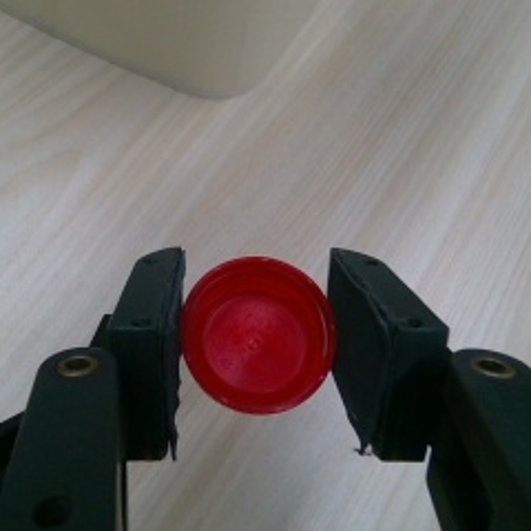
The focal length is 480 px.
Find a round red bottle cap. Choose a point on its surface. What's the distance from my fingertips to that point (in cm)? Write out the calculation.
Where the fingertips would meet: at (257, 297), depth ≈ 11.4 cm
Round red bottle cap: at (257, 335), depth ≈ 9.3 cm
Ahead = object depth - fingertip depth = 9.3 - 11.4 = -2.1 cm
Right of the fingertips ≈ -0.2 cm
Down from the fingertips ≈ 0.6 cm
Total distance = sqrt(ahead^2 + right^2 + down^2) = sqrt((-2.1)^2 + (-0.2)^2 + 0.6^2) = 2.2 cm
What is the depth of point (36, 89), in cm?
19.6
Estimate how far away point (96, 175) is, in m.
0.181
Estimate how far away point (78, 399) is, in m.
0.064
